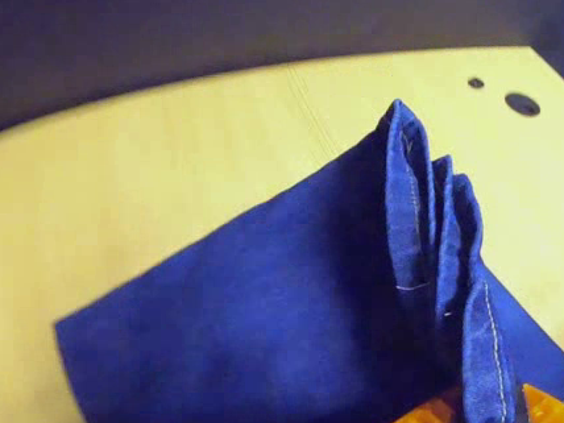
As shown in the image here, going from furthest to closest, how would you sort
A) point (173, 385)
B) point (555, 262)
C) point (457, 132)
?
point (457, 132)
point (555, 262)
point (173, 385)

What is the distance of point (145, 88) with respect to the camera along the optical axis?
43.1cm

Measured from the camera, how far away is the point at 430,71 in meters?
0.468

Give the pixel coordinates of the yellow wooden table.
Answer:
(90, 166)

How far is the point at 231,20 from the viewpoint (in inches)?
13.98

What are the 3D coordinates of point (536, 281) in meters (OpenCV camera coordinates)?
(0.222, 0.075, 0.321)

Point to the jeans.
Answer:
(287, 336)

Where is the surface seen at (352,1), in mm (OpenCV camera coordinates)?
(47, -227, 364)

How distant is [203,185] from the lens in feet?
1.241

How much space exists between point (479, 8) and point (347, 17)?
15.8 cm

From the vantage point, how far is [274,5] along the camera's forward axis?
34.9 cm

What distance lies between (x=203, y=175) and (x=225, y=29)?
5.88 inches

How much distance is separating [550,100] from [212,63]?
0.435m

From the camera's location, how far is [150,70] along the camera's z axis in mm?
396

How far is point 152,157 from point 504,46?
19.01 inches

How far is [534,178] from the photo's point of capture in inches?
15.25

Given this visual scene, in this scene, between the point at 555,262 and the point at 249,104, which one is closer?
the point at 555,262

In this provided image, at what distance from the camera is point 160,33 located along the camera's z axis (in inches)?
13.66
